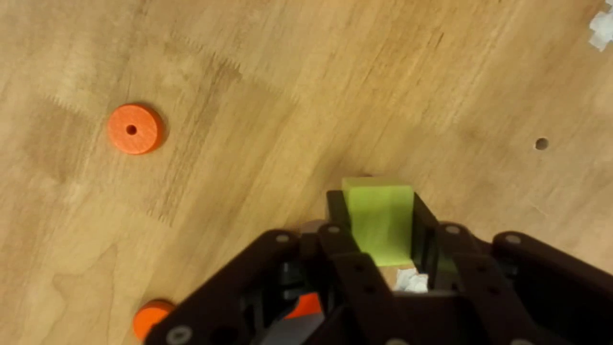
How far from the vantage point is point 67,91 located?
0.834ft

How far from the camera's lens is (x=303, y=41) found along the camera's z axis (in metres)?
0.249

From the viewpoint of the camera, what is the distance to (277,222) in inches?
10.88

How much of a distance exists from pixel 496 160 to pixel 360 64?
127 millimetres

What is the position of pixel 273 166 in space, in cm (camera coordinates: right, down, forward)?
(-2.6, -0.6, 26.7)

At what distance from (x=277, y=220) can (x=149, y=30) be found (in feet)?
0.541

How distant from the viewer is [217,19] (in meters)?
0.245

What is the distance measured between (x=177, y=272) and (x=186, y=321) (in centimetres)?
22.0

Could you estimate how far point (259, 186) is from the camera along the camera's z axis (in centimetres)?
27.0

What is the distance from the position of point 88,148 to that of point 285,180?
149 mm

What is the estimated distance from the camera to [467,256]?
10.3cm

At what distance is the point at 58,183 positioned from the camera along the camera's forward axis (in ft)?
0.880

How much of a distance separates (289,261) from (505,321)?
0.062 metres

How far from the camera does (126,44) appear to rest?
0.814 ft

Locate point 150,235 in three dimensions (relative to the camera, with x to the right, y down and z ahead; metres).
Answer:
(-0.125, 0.048, 0.278)

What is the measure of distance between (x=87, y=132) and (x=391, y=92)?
22.6cm

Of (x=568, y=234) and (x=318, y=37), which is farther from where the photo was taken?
(x=568, y=234)

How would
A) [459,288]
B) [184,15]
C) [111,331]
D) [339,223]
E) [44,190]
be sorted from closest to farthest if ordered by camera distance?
[459,288] → [339,223] → [184,15] → [44,190] → [111,331]

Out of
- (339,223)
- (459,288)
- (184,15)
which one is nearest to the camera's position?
(459,288)

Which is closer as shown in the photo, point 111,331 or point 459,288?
point 459,288

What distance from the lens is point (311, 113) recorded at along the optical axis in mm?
259

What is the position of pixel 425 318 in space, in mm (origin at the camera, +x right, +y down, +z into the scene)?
(29, 36, 87)

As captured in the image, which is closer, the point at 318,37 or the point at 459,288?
the point at 459,288
